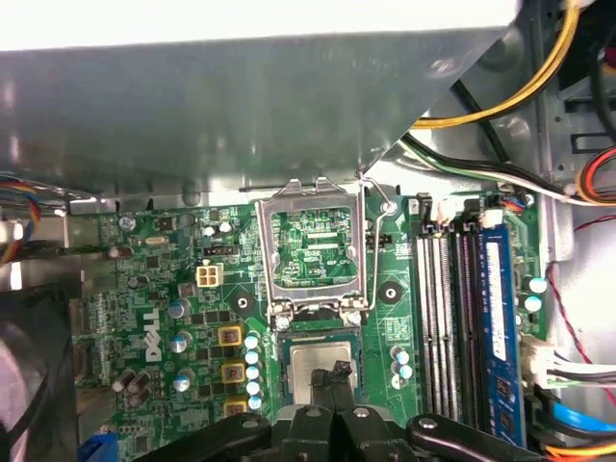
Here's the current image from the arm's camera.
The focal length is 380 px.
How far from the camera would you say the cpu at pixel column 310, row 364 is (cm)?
About 18.5cm.
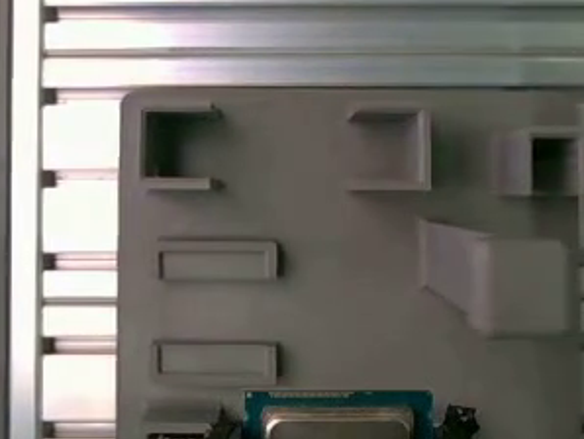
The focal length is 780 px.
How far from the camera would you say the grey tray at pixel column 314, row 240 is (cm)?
About 36.9cm.
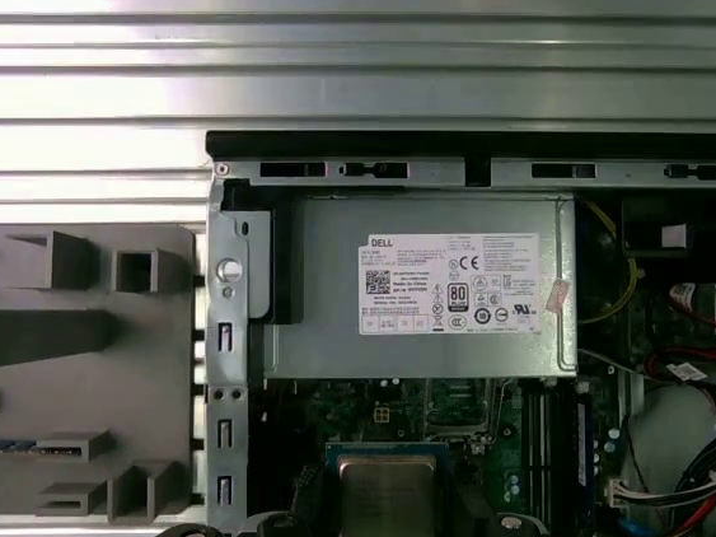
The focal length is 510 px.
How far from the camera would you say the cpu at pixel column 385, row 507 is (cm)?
About 14.7cm.
